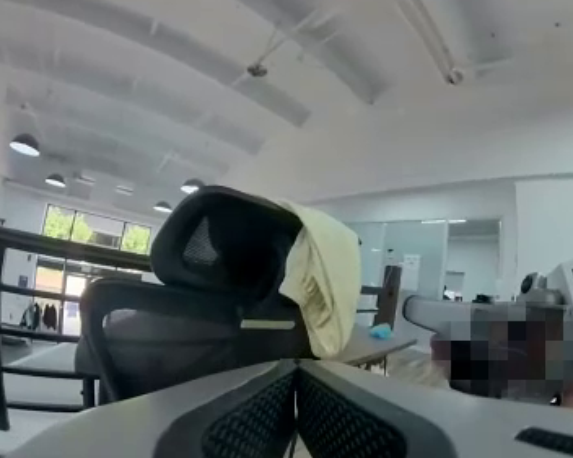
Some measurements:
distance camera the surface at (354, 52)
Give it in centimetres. 239 centimetres
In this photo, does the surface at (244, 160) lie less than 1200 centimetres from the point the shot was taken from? Yep
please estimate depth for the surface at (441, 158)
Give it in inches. 88 inches
